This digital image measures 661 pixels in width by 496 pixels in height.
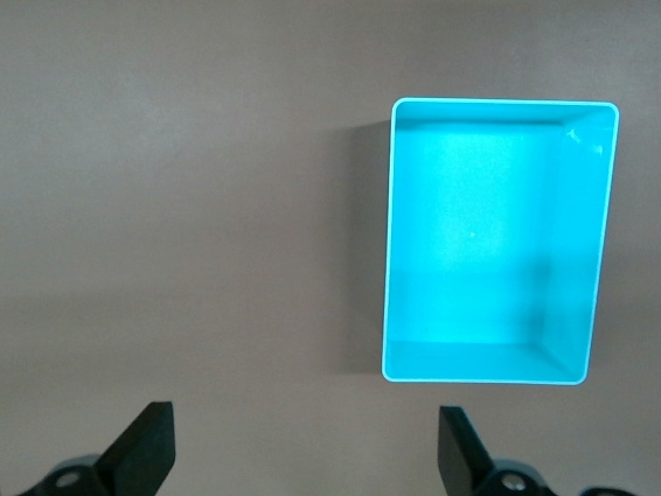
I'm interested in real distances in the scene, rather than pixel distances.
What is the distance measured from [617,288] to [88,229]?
71.9cm

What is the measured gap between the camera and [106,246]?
0.614 metres

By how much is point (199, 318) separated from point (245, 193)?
0.185 metres

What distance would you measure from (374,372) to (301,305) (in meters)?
0.140

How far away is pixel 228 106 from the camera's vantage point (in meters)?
0.577

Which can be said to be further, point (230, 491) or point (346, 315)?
point (230, 491)

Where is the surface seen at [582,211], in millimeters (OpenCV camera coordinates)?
(302, -43, 533)

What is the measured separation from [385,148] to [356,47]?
5.10 inches

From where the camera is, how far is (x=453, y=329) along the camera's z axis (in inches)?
24.33

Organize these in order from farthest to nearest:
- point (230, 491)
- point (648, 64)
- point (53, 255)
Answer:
point (230, 491), point (53, 255), point (648, 64)

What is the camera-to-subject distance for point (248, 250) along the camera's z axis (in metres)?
0.608

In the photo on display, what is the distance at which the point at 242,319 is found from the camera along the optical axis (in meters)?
0.625

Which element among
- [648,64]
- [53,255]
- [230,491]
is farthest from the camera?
[230,491]

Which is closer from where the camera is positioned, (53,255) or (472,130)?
(472,130)

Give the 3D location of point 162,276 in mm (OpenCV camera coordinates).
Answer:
(-228, 38, 618)

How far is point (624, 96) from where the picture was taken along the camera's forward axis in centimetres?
55.7

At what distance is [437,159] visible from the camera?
0.579 metres

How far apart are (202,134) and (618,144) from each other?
1.753 ft

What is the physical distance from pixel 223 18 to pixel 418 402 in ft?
1.873

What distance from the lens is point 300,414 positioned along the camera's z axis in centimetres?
64.7

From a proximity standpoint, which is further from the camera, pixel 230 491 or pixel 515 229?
pixel 230 491

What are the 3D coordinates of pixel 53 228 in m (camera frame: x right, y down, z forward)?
(-0.373, -0.027, 0.612)

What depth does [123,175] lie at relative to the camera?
1.959 feet
